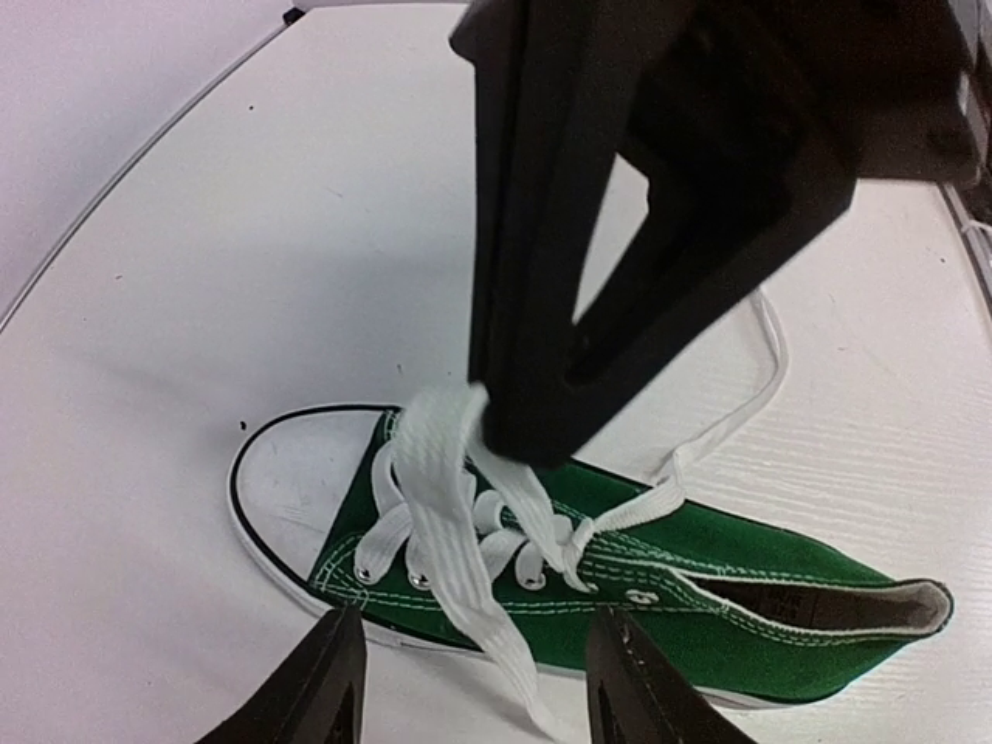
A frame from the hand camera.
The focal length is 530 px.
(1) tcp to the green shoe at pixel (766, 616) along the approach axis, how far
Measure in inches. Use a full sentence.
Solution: Along where the gripper points, the separation between its tips and the green shoe at pixel (766, 616) is 0.9 inches.
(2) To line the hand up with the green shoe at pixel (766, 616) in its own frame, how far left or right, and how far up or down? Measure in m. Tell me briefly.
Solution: The gripper should go 0.085 meters right and 0.038 meters down.
